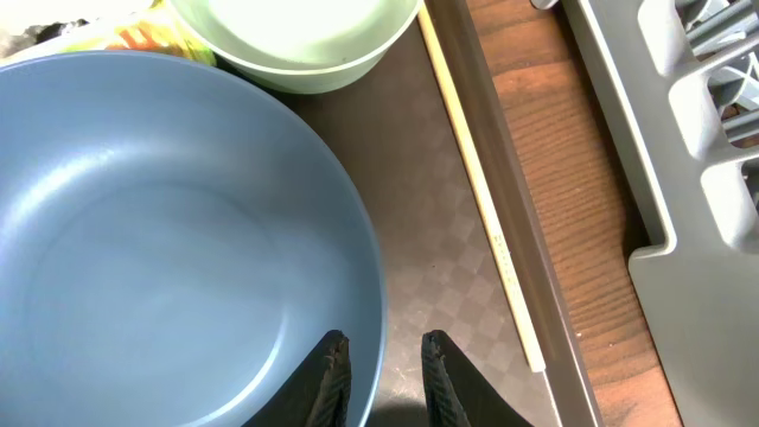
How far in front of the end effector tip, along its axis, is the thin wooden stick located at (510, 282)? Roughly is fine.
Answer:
Approx. 95 mm.
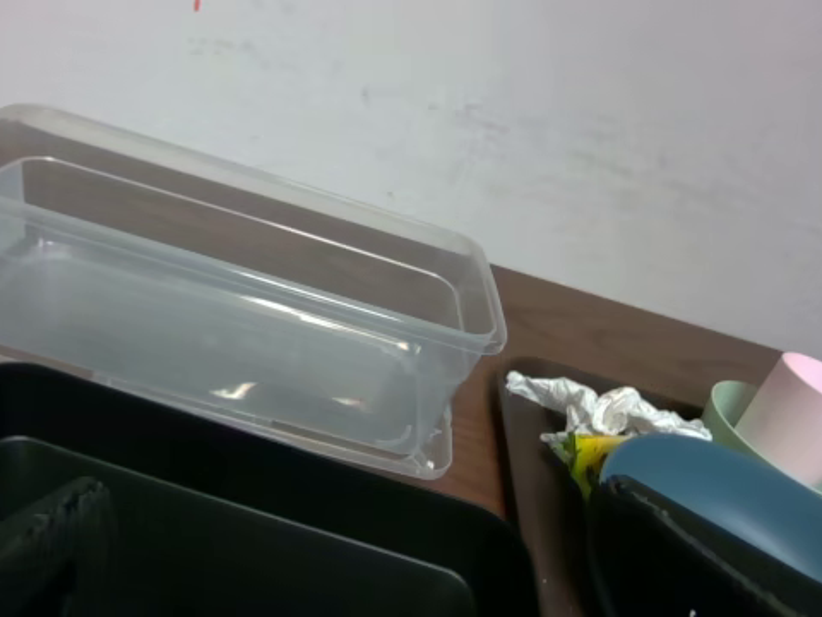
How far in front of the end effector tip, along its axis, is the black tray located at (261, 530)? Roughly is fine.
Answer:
Approx. 123 mm.
